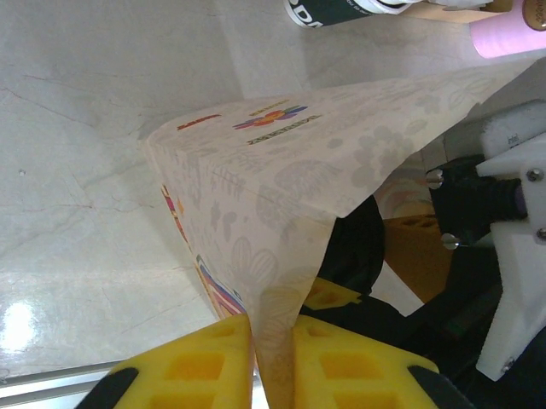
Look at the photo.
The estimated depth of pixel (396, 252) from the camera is 20 cm.
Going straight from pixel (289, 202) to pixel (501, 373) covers 9 cm.
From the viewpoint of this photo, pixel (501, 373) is 10 cm away.
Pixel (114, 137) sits 28 cm from the camera.
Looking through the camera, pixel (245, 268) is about 9 cm away.
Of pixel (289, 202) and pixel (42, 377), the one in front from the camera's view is pixel (289, 202).
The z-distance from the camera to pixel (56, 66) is 25 cm.
